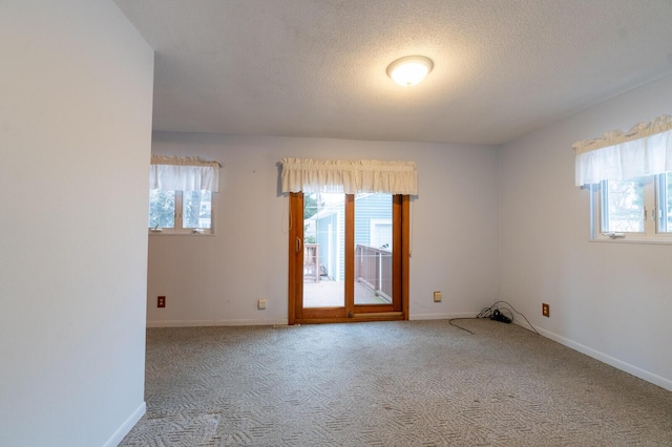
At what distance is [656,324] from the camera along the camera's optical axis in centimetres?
208

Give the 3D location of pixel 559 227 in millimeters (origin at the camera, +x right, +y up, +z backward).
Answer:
(2257, -37, -2883)

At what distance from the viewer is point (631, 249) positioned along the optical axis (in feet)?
7.37

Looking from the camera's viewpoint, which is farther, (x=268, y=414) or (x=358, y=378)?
(x=358, y=378)

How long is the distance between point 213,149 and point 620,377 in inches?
169

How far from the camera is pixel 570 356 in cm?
253

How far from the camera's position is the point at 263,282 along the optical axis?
3355 millimetres

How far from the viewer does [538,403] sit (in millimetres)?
1840

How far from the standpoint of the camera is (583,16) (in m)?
1.46

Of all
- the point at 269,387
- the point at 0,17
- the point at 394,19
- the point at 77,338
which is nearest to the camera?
the point at 0,17

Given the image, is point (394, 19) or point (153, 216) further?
point (153, 216)

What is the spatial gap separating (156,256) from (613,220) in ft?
14.7

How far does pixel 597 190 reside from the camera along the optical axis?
2.55m

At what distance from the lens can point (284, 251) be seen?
3.39 meters

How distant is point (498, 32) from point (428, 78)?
0.53 meters

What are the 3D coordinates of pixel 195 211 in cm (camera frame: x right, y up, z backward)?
(-164, 14, -333)

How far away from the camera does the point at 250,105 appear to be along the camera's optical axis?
8.42 feet

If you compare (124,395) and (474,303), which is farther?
(474,303)

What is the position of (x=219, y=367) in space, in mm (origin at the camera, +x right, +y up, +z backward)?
(-935, -1164, -2297)

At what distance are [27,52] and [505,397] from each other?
9.70 feet

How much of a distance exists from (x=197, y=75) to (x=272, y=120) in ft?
2.96

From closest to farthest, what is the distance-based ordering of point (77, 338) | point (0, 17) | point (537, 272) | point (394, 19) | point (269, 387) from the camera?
point (0, 17) → point (77, 338) → point (394, 19) → point (269, 387) → point (537, 272)

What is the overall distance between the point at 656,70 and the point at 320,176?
281 centimetres
